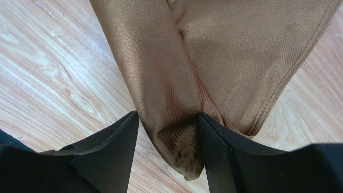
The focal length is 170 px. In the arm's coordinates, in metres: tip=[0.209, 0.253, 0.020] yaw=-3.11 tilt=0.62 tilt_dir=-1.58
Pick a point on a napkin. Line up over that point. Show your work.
Napkin: pixel (226, 51)
Spot straight below the gripper: (168, 115)
Gap right in the image ~ 0.049 m
Gap up in the image ~ 0.052 m
Image right, in the arm's axes = (cos(yaw), sin(yaw)) = (cos(-3.11), sin(-3.11)) = (-1.000, -0.032)
Image up, in the arm's axes = (-sin(yaw), cos(yaw)) = (0.032, -1.000)
Move = gap right * image right + gap up * image up = 0.049 * (-1.000, -0.032) + 0.052 * (0.032, -1.000) = (-0.047, -0.054) m
Target = tip + move = (0.209, 0.253) + (-0.047, -0.054) = (0.162, 0.199) m
Distance to move = sqrt((-0.047)**2 + (-0.054)**2) = 0.072 m
Lined up to begin with (within 0.02 m)? 0.072 >= 0.02, so no
